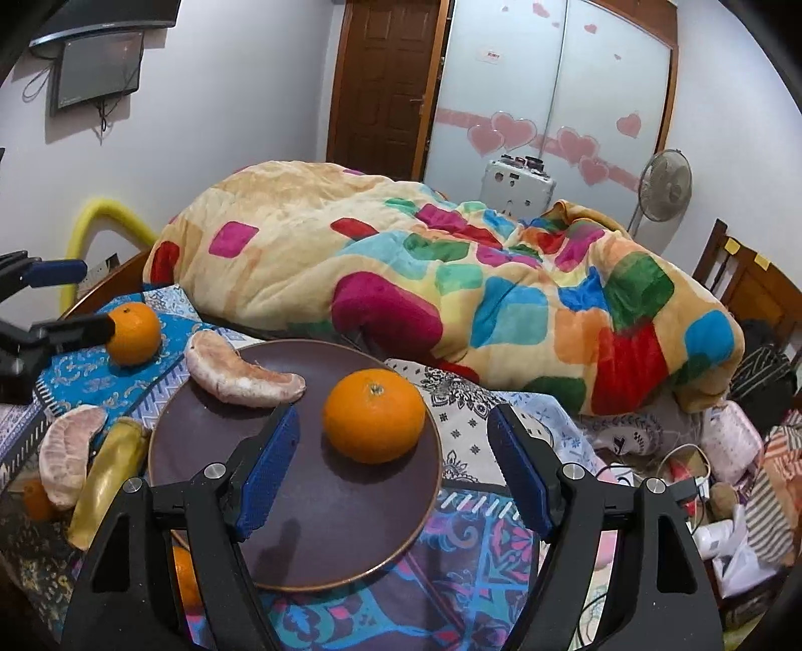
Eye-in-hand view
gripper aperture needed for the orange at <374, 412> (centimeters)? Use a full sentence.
To grasp the orange at <374, 412>, the gripper must open about 6.0 cm.
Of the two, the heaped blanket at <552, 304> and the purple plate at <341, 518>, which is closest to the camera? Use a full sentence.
Between the heaped blanket at <552, 304> and the purple plate at <341, 518>, the lens is nearest to the purple plate.
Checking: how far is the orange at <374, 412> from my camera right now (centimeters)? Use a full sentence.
Seen from the camera, the orange at <374, 412> lies at a depth of 17.1 cm.
